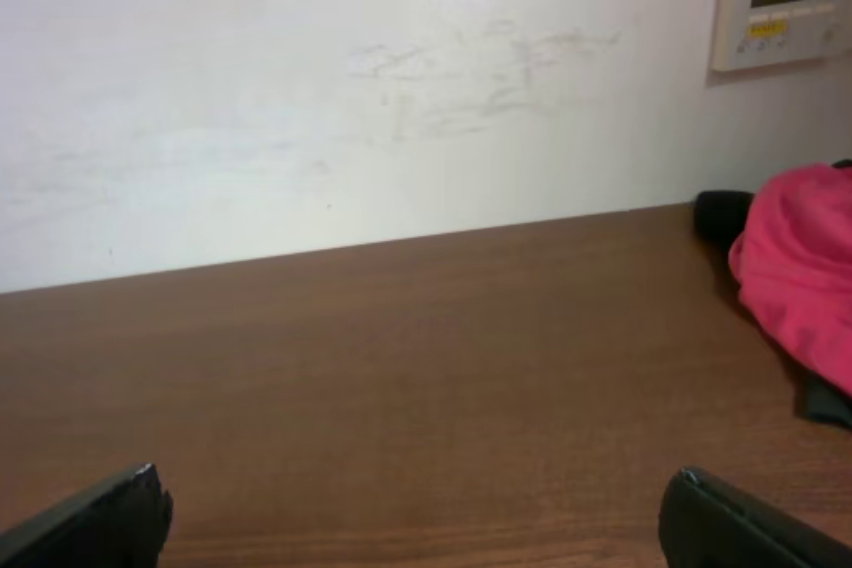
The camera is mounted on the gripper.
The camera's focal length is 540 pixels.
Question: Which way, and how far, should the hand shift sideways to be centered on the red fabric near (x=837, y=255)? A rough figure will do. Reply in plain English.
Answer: The arm's lateral step to align the jaws with the red fabric is 309mm to the right.

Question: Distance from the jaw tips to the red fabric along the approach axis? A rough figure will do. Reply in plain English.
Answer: Projected onto the approach axis, the distance from the fingertips to the red fabric comes to 296mm.

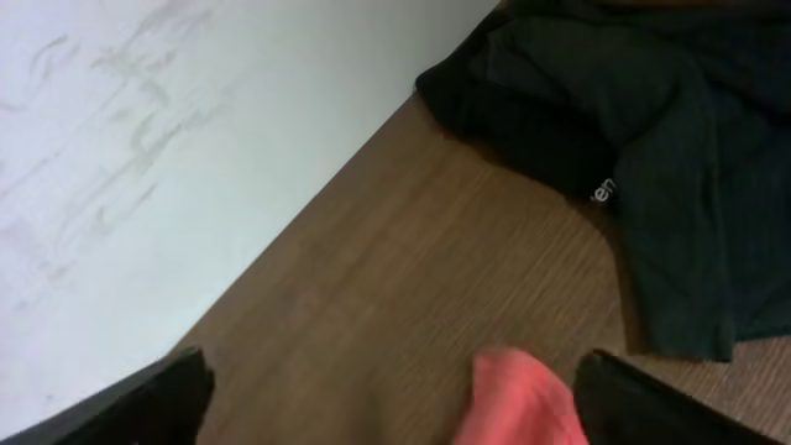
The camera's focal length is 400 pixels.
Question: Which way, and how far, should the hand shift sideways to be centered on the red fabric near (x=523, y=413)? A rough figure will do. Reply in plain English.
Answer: The arm's lateral step to align the jaws with the red fabric is 70mm to the right.

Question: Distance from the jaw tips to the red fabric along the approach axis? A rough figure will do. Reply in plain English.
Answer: Projected onto the approach axis, the distance from the fingertips to the red fabric comes to 80mm.

